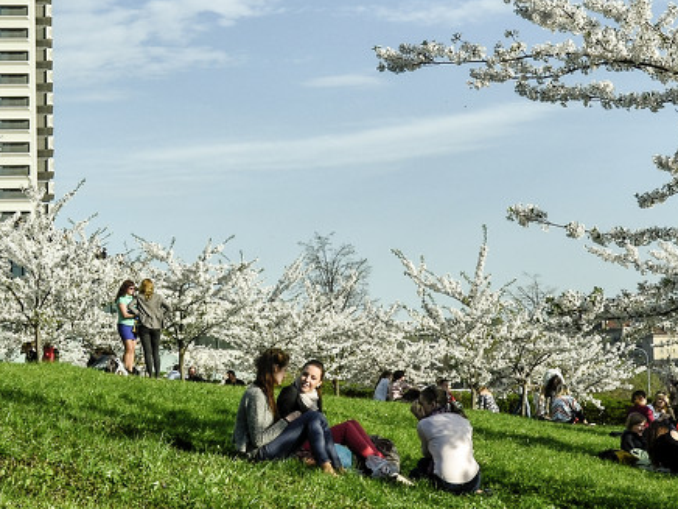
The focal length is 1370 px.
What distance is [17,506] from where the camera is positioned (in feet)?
24.5

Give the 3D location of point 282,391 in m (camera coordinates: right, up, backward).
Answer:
(-0.50, -1.19, -11.95)

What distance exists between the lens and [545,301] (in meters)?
13.4

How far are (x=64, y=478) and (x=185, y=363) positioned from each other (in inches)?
1242

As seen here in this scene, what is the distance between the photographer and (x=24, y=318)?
35869 mm

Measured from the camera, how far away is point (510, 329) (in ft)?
123

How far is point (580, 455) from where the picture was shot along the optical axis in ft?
57.4

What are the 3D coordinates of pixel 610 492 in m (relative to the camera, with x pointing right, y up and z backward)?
(2.58, -2.29, -13.59)

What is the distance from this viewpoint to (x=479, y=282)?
38.3 m

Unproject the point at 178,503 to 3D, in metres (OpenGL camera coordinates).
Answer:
(-1.00, -1.55, -8.49)

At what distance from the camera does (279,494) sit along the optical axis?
926cm

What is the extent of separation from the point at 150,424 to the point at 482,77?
460 cm

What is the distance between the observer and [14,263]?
37.0 metres

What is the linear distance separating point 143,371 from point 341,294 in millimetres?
36014

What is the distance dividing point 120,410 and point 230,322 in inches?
1033

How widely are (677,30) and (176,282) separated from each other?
29973 mm

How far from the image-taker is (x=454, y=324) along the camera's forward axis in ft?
125
